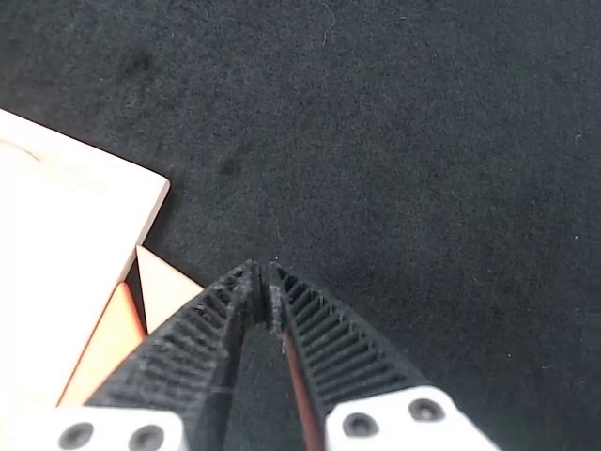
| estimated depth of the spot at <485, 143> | 19.2 cm. |
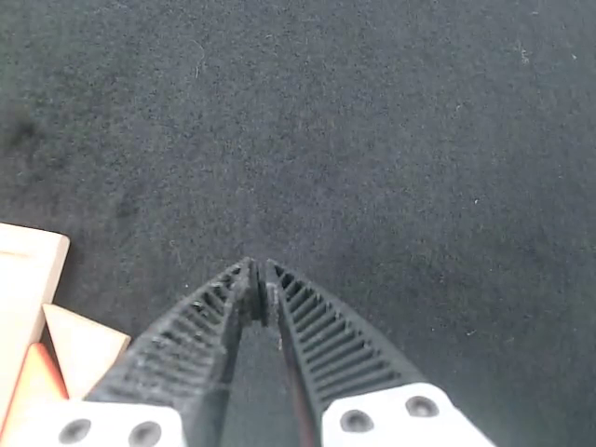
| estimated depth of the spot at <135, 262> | 17.5 cm. |
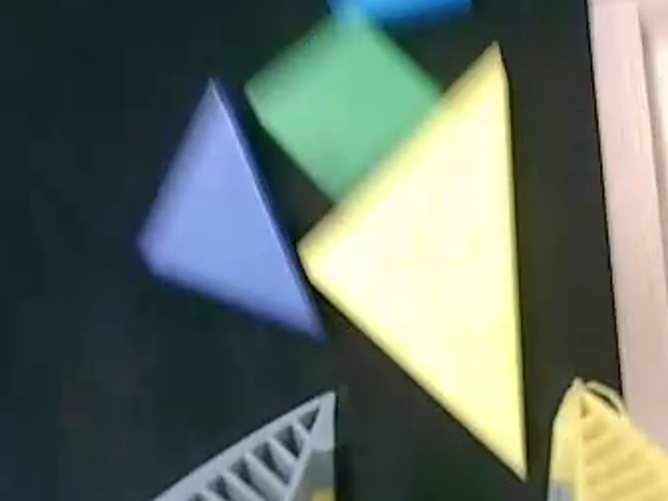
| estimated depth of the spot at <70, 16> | 24.2 cm. |
